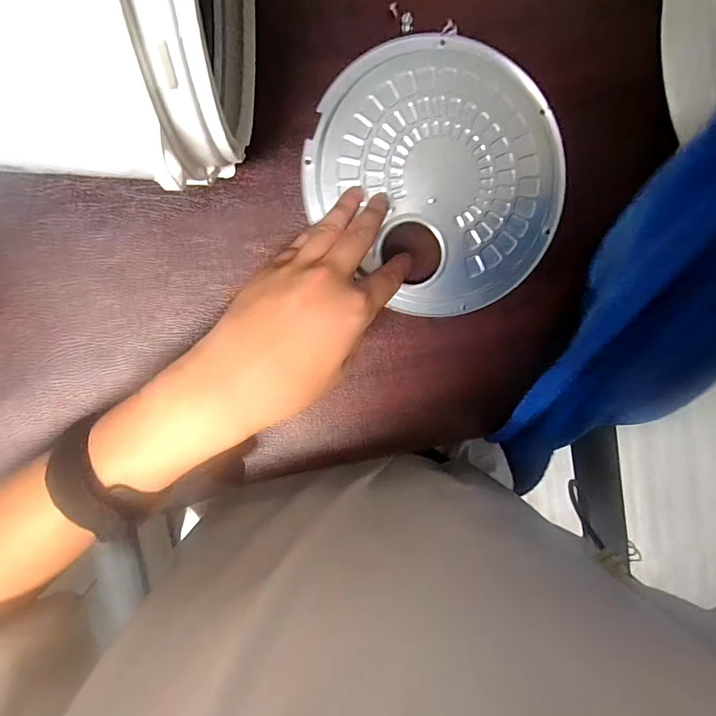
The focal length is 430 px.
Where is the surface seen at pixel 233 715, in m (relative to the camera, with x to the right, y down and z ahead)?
(-0.048, 0.138, 0.164)

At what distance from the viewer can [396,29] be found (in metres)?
0.289

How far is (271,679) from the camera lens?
17.6cm

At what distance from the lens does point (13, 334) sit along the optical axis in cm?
28.1

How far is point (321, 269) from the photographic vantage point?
0.763ft

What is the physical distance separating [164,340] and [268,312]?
11.6 cm

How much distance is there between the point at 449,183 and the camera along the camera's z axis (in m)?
0.295

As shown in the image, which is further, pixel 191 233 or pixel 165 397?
pixel 191 233

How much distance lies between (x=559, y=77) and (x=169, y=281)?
0.323 meters

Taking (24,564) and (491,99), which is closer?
(24,564)

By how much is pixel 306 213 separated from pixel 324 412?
14.0 centimetres

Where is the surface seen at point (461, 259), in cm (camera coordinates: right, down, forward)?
(7.4, -7.0, 30.3)

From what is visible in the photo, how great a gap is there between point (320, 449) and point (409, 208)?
0.596 feet

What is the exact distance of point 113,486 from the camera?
0.208 metres

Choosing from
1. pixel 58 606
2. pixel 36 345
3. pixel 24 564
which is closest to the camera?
pixel 24 564

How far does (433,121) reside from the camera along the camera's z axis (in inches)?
11.37

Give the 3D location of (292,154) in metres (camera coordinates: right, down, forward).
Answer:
(-0.045, -0.138, 0.289)

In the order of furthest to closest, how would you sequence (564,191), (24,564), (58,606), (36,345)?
(564,191) → (36,345) → (58,606) → (24,564)

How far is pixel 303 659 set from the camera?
0.599 feet

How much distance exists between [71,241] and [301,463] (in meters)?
0.215

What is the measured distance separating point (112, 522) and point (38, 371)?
0.142 metres

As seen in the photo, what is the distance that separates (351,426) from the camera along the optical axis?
1.018 feet

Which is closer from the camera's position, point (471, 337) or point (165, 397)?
point (165, 397)
